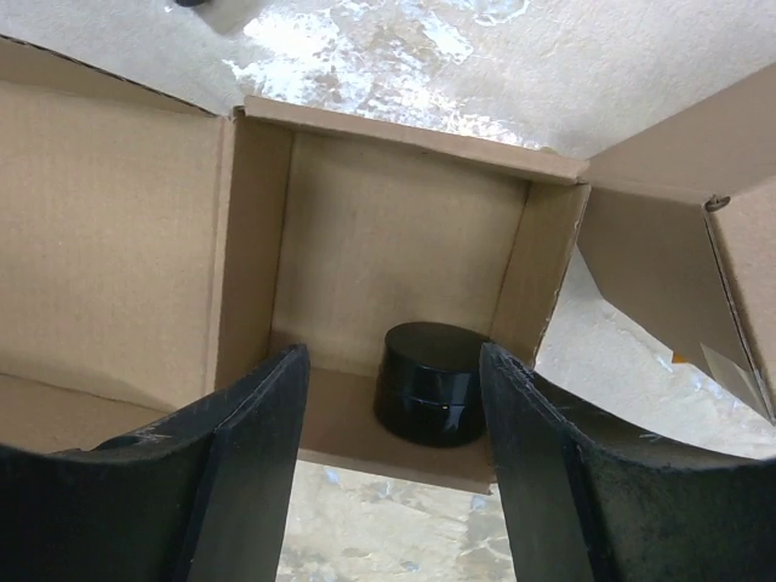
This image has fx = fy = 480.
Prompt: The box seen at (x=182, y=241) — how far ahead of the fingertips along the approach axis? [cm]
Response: 2.5 centimetres

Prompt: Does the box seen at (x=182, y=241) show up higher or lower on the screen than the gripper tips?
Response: Higher

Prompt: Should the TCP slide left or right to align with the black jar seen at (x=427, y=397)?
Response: Right

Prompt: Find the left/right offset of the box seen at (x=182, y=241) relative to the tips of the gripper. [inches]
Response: Left 2.6 inches

